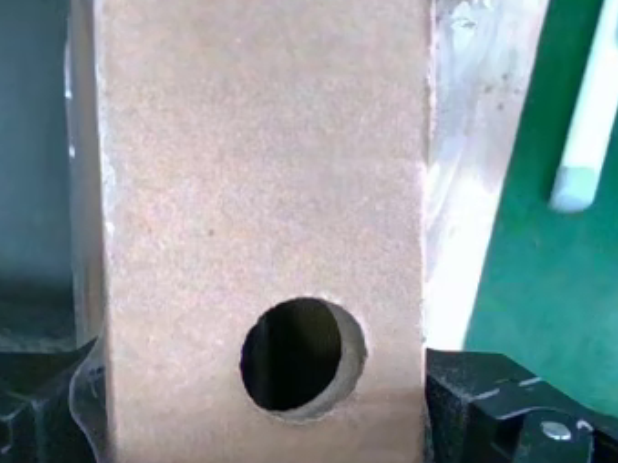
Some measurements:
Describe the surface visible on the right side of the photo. It is a plain green surface with a white, stick-like object on it.
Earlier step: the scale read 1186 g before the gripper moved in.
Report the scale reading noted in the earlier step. The scale read 1186 g.
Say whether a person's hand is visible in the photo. No, none is visible.
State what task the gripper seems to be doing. The gripper seems to be grasping or handling a brown cardboard piece with a round hole in it.
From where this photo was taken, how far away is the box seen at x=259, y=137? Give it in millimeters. Its depth is about 117 mm.
